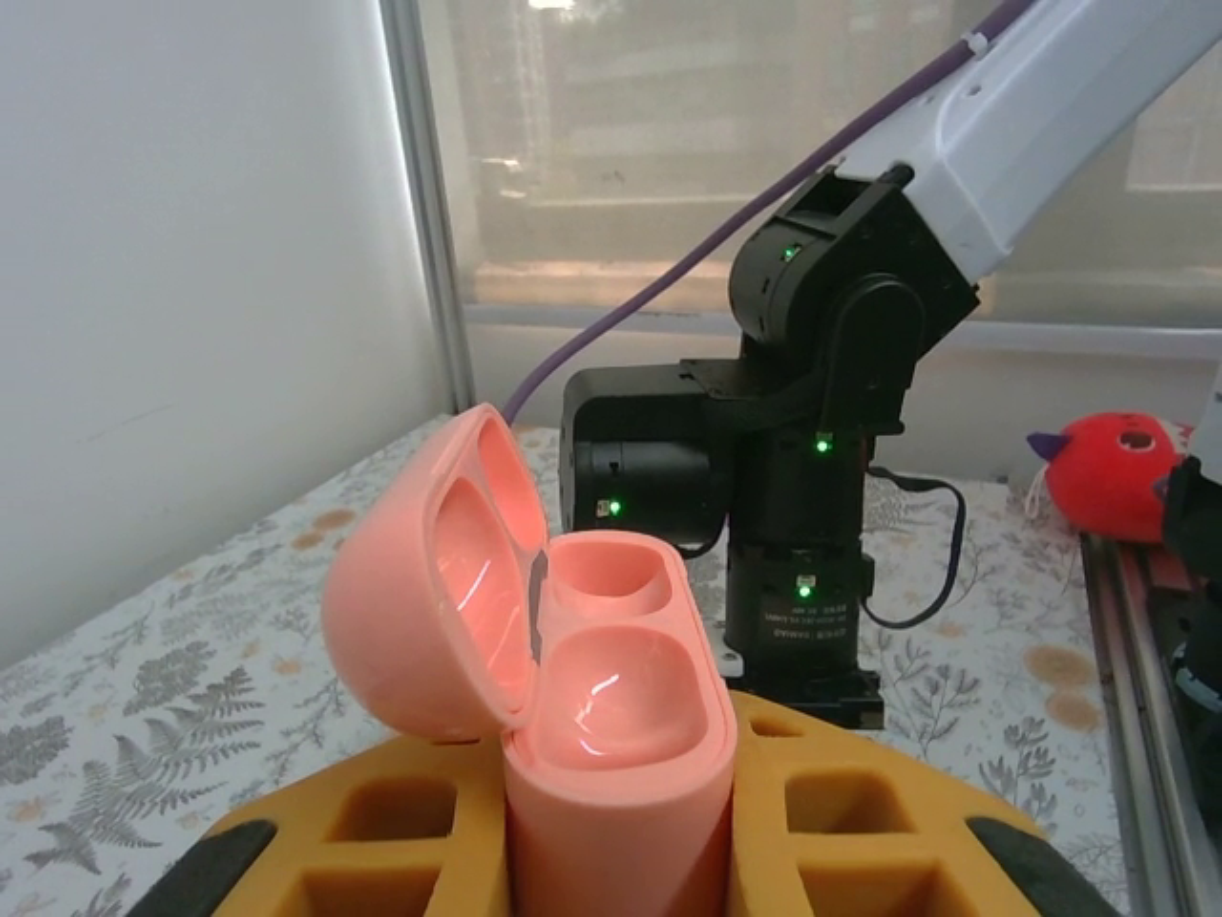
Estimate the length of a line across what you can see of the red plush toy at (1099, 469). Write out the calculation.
Physical size ≈ 9.5 cm
Edges: (1083, 530), (1116, 412)
Size in the image = √((1116 - 1083)² + (530 - 412)²) = 123 px
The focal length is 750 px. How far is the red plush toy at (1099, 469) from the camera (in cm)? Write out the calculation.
Distance = focal length × physical size / size in the image = 750 × 9.5 / 123 = 57.9 cm
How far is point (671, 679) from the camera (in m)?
0.073
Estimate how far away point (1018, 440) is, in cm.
76.1
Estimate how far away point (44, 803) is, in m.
0.430
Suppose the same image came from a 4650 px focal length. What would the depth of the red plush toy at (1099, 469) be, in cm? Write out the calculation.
Distance = focal length × physical size / size in the image = 4650 × 9.5 / 123 = 359.1 cm
